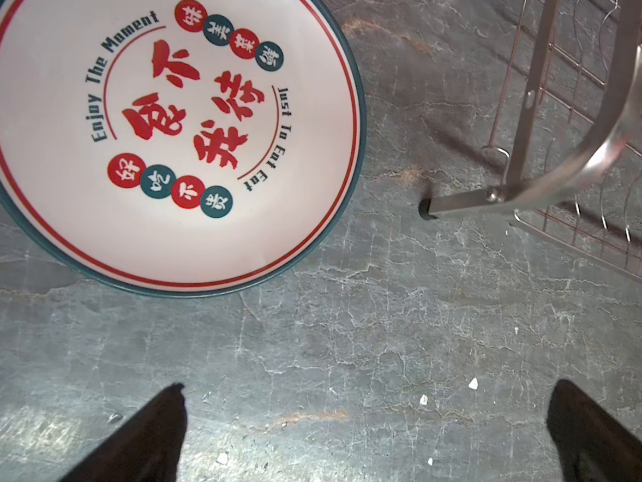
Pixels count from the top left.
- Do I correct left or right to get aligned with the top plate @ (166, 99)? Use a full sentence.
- To line up with the top plate @ (166, 99), the gripper must shift left.
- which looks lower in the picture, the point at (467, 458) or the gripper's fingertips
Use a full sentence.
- In the picture, the point at (467, 458) appears lower than the gripper's fingertips.
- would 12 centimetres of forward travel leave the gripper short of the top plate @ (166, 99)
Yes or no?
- Yes
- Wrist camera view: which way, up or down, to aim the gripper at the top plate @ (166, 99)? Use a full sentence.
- In the camera picture, the jaws need to travel toward the top plate @ (166, 99) by going up.
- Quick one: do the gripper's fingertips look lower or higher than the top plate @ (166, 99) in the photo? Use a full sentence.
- The gripper's fingertips are lower in the photo.
